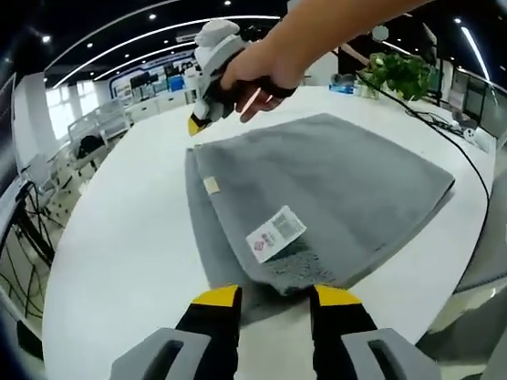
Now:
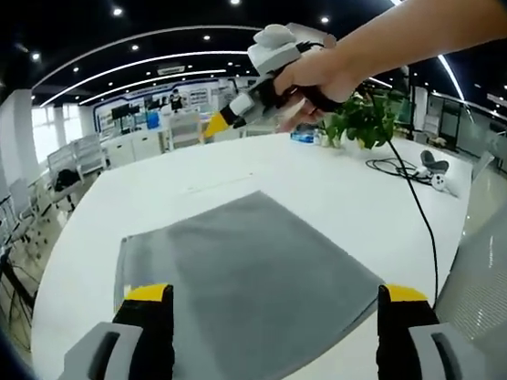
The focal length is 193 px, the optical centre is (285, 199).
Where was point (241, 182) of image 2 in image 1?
[300, 111]
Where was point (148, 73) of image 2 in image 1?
[166, 41]
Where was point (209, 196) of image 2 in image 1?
[274, 117]
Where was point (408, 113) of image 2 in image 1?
[436, 81]
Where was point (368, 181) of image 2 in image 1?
[412, 123]
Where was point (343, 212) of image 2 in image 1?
[400, 136]
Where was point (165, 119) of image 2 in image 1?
[190, 81]
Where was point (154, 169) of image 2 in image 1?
hidden
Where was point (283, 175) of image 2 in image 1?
[337, 109]
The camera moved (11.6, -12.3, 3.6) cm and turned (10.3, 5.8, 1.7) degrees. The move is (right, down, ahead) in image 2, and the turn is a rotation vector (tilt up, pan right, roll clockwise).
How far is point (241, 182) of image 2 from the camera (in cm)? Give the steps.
Match in image 1: (300, 111)
Lens distortion: too large to triangulate
Depth ≈ 57.3 cm
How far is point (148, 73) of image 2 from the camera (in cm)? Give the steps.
Match in image 1: (166, 41)
Lens distortion: too large to triangulate
Depth ≈ 401.6 cm
